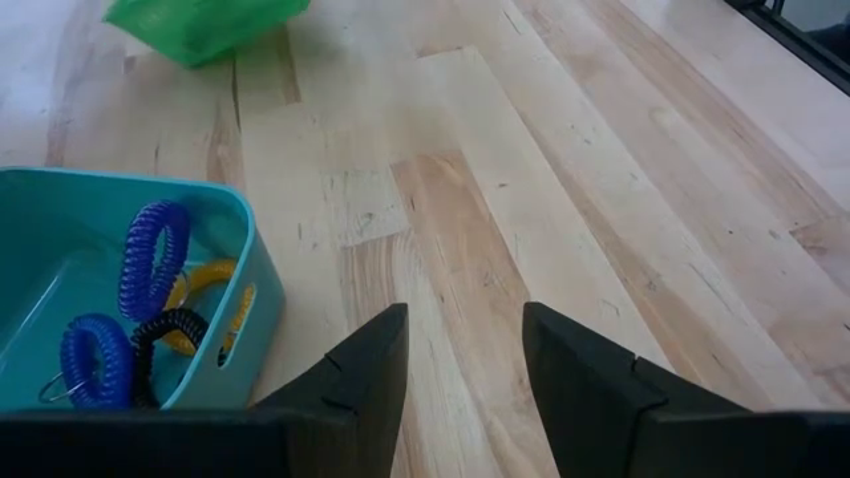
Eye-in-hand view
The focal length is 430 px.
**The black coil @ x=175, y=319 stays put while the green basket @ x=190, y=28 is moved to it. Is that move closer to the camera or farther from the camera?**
Closer.

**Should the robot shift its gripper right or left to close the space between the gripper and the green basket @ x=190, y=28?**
Left.

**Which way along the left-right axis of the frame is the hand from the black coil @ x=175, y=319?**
Right.

